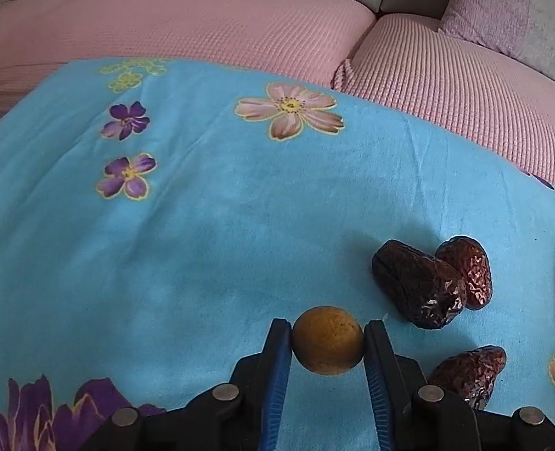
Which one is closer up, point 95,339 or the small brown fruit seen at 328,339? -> The small brown fruit seen at 328,339
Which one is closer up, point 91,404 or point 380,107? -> Point 91,404
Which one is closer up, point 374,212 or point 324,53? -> Point 374,212
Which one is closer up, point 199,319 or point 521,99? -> Point 199,319
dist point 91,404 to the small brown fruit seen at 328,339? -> 11.5 centimetres
